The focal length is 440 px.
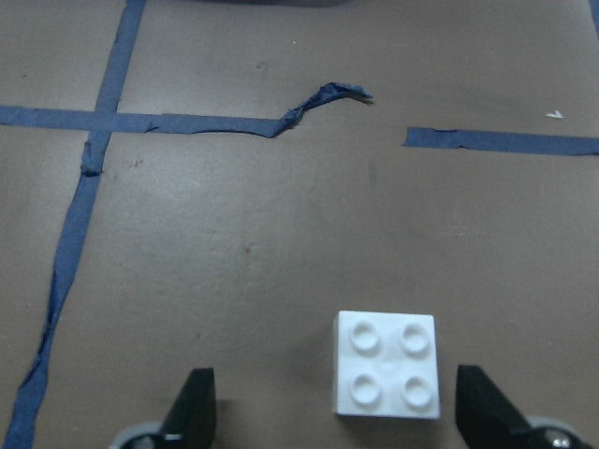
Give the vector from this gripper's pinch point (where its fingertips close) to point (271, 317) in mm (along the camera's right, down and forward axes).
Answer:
(-23, -23, 4)

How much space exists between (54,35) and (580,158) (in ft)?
0.835

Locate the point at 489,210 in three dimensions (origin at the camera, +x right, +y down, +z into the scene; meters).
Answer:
(0.079, -0.006, 0.182)

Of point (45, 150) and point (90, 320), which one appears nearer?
point (90, 320)

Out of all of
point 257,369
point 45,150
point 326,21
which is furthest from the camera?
point 326,21

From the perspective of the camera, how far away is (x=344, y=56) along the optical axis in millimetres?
211

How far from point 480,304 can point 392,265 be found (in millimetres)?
36

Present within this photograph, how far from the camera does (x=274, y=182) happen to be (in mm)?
185

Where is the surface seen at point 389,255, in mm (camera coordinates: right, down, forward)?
(35, 13, 174)

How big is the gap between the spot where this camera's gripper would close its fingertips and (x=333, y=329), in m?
0.019

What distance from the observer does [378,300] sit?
6.57 inches

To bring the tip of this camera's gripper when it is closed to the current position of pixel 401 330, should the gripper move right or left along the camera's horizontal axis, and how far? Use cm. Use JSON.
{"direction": "right", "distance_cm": 2.1}

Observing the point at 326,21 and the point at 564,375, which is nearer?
the point at 564,375

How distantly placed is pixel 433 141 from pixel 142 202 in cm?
12.8

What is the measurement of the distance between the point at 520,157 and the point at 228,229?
131 millimetres

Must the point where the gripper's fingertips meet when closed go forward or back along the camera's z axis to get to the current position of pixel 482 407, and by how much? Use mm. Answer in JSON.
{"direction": "back", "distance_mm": 34}

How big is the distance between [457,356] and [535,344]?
0.030m

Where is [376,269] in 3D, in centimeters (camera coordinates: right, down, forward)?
(3.0, 1.8, 17.2)

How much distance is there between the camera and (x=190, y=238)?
175 millimetres

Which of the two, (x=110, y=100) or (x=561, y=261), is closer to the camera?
(x=561, y=261)

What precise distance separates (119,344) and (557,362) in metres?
0.161

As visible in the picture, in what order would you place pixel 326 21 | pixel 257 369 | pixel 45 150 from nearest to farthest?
pixel 257 369 → pixel 45 150 → pixel 326 21

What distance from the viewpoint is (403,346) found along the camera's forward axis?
0.140 m

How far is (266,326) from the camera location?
163mm

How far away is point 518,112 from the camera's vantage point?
200 mm

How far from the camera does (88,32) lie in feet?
0.704

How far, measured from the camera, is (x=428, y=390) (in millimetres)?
134
